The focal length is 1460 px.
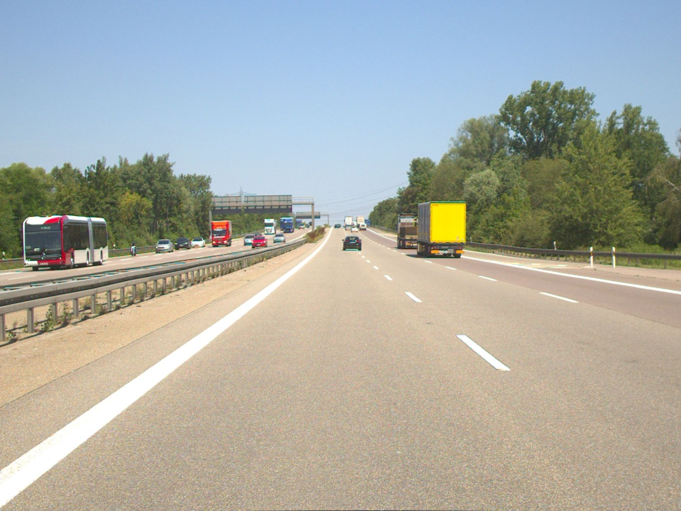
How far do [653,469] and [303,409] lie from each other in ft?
13.1

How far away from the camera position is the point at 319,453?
10.3m

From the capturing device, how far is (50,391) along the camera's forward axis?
1445cm

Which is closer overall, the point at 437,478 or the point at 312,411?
the point at 437,478

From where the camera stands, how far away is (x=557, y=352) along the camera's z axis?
1952 centimetres

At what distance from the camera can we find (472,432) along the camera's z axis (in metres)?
11.5

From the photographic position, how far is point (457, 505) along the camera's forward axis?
830 cm

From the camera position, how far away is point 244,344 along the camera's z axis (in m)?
20.8

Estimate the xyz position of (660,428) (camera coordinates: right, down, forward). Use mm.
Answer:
(2602, 1397, 11822)

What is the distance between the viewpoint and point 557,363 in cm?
1785

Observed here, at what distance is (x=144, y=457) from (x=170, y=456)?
8.7 inches

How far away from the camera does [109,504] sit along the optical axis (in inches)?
329

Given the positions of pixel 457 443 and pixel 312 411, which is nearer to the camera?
pixel 457 443

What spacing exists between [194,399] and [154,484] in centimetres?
467

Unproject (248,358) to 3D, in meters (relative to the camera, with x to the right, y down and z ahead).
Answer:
(-1.15, 1.28, 18.19)

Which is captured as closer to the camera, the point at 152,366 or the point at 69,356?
the point at 152,366

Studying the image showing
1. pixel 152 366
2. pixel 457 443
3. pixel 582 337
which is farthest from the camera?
pixel 582 337

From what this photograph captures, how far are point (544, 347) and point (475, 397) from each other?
653 centimetres

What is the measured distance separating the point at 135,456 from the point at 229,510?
2.19 m

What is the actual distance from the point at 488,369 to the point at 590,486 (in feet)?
25.9

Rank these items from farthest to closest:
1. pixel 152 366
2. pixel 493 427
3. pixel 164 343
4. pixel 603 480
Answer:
pixel 164 343, pixel 152 366, pixel 493 427, pixel 603 480

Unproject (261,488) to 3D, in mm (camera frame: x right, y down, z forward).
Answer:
(-486, 1417, 8955)

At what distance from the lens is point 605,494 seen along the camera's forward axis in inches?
345
